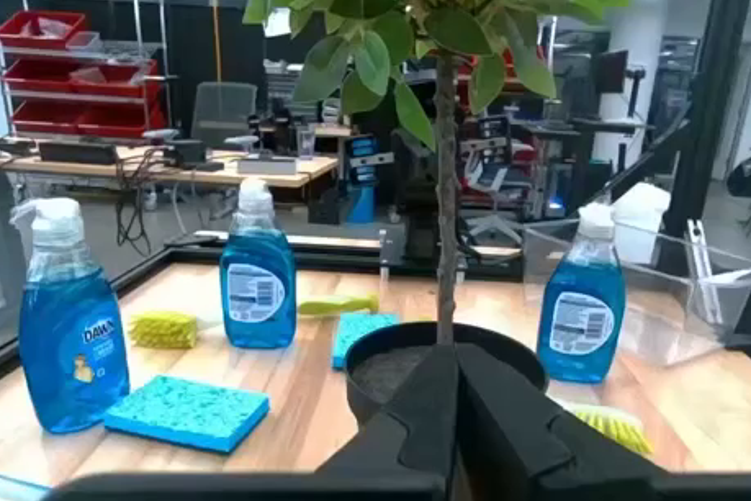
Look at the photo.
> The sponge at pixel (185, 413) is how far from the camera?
39.4 centimeters.
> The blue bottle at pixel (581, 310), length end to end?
close to 16.5 centimeters
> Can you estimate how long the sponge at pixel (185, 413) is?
Roughly 10.8 centimeters.
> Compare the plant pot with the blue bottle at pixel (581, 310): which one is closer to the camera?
The plant pot is the nearer one.
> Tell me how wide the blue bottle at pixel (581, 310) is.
Approximately 7.0 centimeters.
